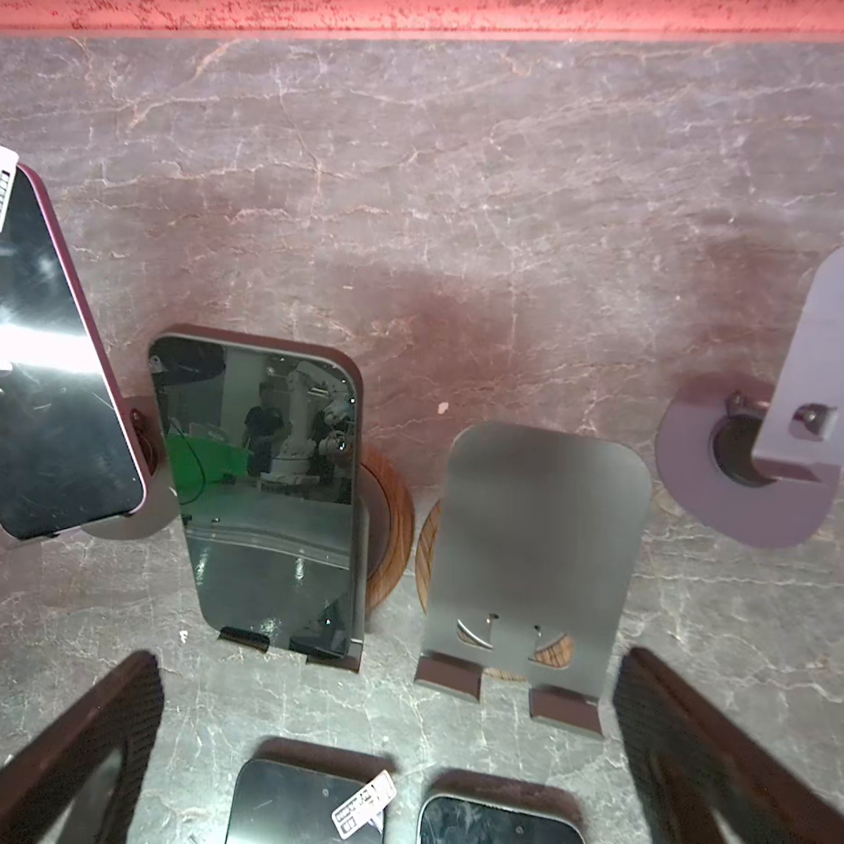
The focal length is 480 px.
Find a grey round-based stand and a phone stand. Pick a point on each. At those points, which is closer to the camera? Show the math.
Grey round-based stand: pixel (771, 514), depth ≈ 23.5 cm
Phone stand: pixel (546, 496), depth ≈ 16.4 cm
Depths: 16.4 < 23.5
Closer: phone stand
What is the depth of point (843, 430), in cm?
18.0
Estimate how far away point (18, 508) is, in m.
0.218
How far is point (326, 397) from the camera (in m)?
0.146
